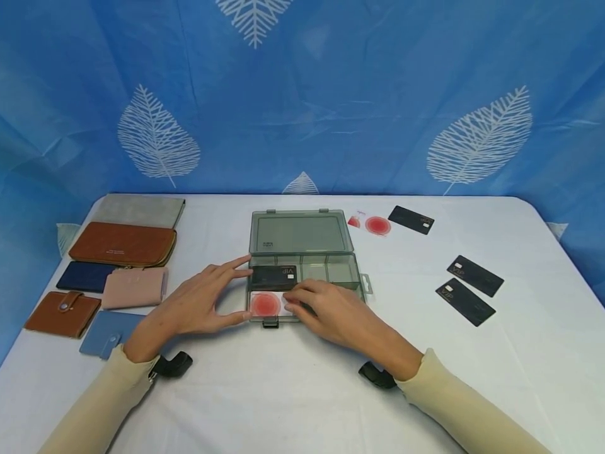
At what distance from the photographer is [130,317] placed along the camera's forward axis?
1.572 feet

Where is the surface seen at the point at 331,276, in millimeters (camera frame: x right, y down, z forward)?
(55, 103, 567)

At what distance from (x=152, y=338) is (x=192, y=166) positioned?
39.1cm

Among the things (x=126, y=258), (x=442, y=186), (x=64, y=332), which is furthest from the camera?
(x=442, y=186)

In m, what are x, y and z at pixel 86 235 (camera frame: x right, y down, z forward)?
(-0.437, 0.019, 0.557)

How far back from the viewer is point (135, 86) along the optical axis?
0.46 metres

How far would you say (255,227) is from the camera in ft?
2.04

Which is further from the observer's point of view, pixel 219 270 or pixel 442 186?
pixel 442 186

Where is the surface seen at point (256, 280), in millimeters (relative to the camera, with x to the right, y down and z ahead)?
(-85, 112, 546)

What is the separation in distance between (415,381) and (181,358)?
0.32 metres

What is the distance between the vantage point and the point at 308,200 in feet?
2.26

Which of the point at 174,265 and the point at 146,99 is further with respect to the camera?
the point at 174,265

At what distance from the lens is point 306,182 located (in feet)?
2.26

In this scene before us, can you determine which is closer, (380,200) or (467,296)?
(467,296)

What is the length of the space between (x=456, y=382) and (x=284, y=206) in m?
0.45

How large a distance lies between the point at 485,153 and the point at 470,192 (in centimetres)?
12.2

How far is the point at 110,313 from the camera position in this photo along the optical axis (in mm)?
480

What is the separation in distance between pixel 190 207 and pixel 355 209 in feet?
1.22

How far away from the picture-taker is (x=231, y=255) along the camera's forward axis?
0.56 m

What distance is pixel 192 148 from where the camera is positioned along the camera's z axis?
0.56 metres

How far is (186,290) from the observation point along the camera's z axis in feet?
1.51

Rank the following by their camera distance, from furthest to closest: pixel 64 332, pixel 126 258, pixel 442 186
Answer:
1. pixel 442 186
2. pixel 126 258
3. pixel 64 332

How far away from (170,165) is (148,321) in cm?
35.4
